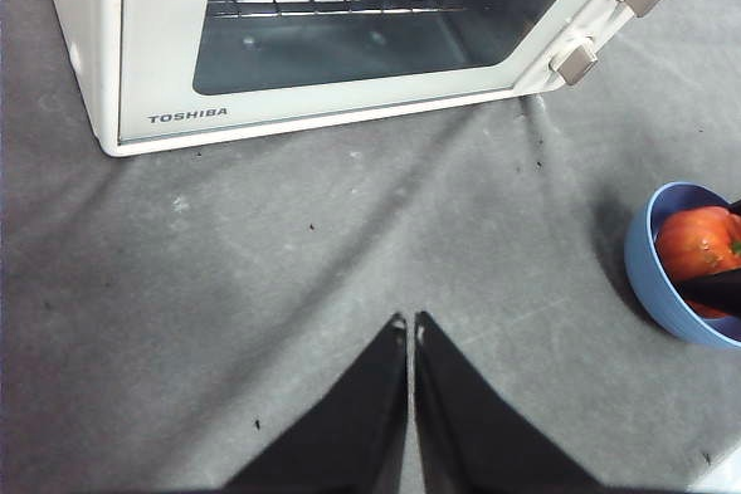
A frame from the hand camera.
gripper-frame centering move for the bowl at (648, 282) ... Right: 17 centimetres, down: 14 centimetres
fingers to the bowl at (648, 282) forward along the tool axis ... 26 centimetres
